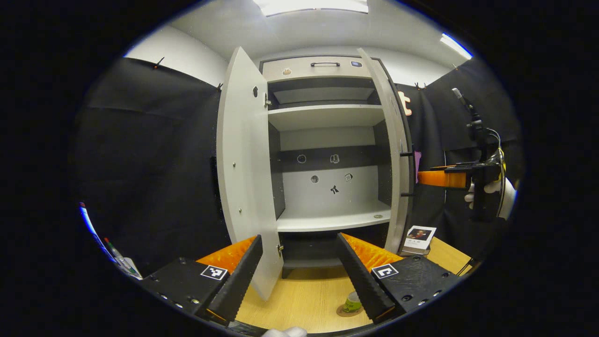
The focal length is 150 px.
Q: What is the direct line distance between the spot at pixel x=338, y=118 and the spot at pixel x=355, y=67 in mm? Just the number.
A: 267
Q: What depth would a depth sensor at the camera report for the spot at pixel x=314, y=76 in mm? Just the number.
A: 449
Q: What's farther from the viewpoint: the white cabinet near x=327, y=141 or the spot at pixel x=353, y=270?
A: white cabinet near x=327, y=141
